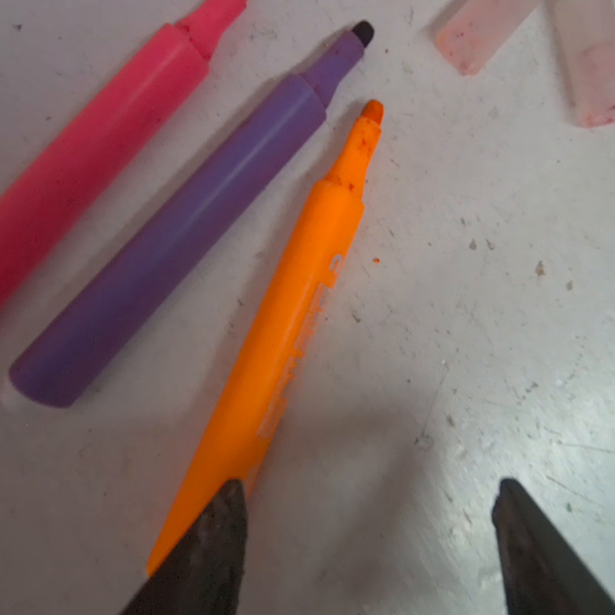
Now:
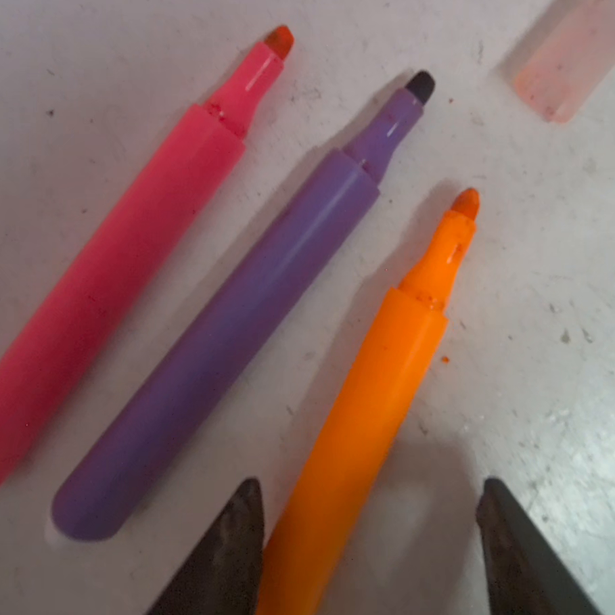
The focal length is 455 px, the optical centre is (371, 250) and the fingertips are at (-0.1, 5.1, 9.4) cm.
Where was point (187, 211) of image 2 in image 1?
[152, 119]
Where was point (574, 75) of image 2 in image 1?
[481, 32]
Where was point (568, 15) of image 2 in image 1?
out of view
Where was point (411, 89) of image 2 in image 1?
[355, 32]
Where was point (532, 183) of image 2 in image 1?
[449, 122]
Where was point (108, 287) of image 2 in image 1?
[74, 178]
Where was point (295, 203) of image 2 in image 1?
[252, 117]
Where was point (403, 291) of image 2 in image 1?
[328, 180]
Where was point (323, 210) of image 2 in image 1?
[278, 122]
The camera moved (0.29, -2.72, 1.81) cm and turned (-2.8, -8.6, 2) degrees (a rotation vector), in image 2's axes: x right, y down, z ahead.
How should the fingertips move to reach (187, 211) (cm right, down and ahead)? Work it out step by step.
In image 1: (152, 119)
Lens distortion: small
Without the rotation = (152, 119) rotated by (2.8, 8.6, -2) degrees = (224, 109)
Parallax in y = 109 - 211 = -102 px
Pixels from centre = 109 - 250 = -141 px
Depth = (focal length · move down - pixels from centre · move ahead) / parallax = (455 · (-2.72) - (-141) · 1.81) / (-102) = (-1237.6 - (-255.21)) / (-102) = -982.39 / (-102) = 9.6 cm
Right of the camera = (x - centre x) · depth / focal length = (187 - 371) · 9.6 / 455 = -3.9 cm
Down from the camera = (y - centre y) · depth / focal length = (211 - 250) · 9.6 / 455 = -0.8 cm
From the fingertips = (right, down, depth) - fingertips = (-3.9, -0.8, 9.6) - (-0.1, 5.1, 9.4) = (-3.8, -5.9, 0.2) cm
If I closed now, would that point be between the fingertips? no
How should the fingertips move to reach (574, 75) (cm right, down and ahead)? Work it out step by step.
In image 1: (481, 32)
Lens distortion: small, but non-square pixels can throw off triangulation
Depth ≈ 9.9 cm
Right of the camera ≈ 4.4 cm
Down from the camera ≈ -3.6 cm
From the fingertips = (right, down, depth) - fingertips = (4.4, -3.6, 9.9) - (-0.1, 5.1, 9.4) = (4.5, -8.7, 0.5) cm
If I closed now, would that point be between the fingertips? no
